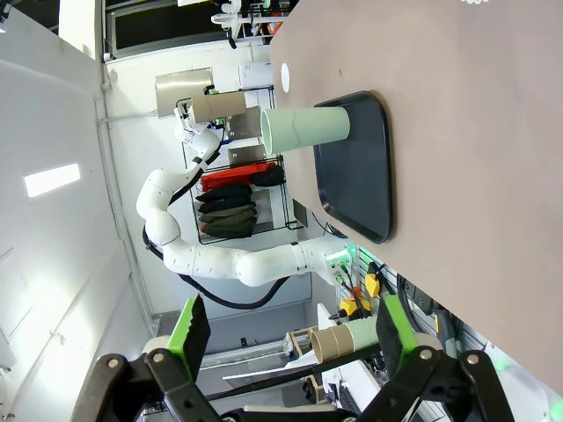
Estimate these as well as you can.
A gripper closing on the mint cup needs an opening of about 71mm.
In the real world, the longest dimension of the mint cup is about 171mm.
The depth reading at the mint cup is 545mm.
